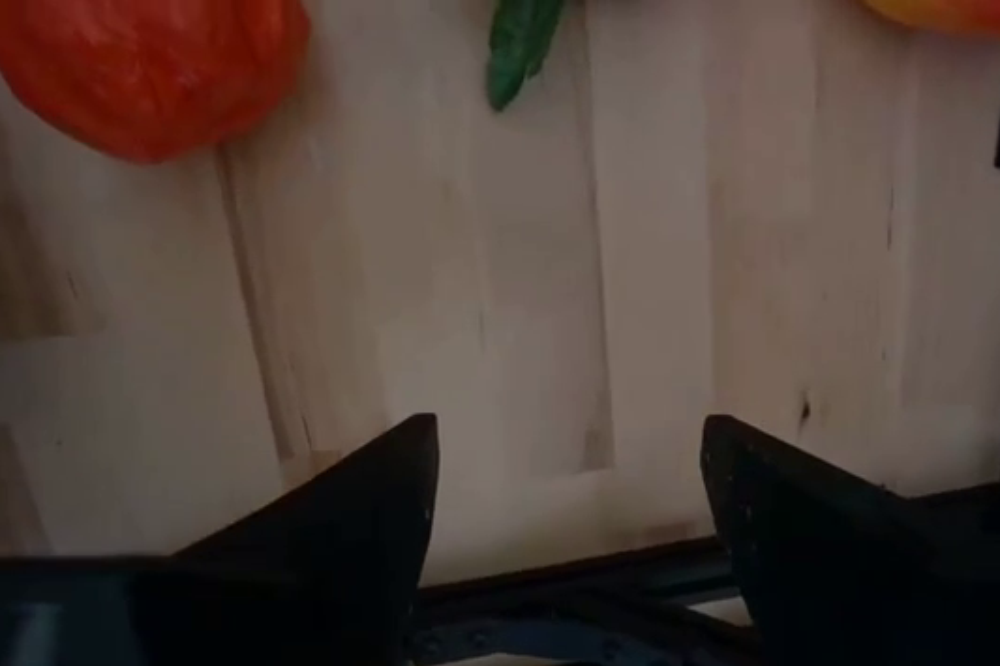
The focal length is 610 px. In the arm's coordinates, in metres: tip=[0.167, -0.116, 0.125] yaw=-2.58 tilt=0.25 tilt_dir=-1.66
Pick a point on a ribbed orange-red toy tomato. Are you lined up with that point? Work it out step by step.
Ribbed orange-red toy tomato: at (152, 75)
Where the gripper would land: (499, 339)
Error right in the image ≈ -0.093 m
Error up in the image ≈ 0.079 m
Image right, in the arm's axes = (cos(yaw), sin(yaw)) = (cos(-2.58), sin(-2.58)) = (-0.846, -0.533)
Image up, in the arm's axes = (-sin(yaw), cos(yaw)) = (0.533, -0.846)
Move = error right · image right + error up · image up = -0.093 · (-0.846, -0.533) + 0.079 · (0.533, -0.846) = (0.121, -0.017) m
Goal = tip + move = (0.167, -0.116) + (0.121, -0.017) = (0.288, -0.133) m
Distance to move = √(0.121² + (-0.017)²) = 0.122 m
Lined up (within 0.02 m)? 0.122 ≥ 0.02, so no
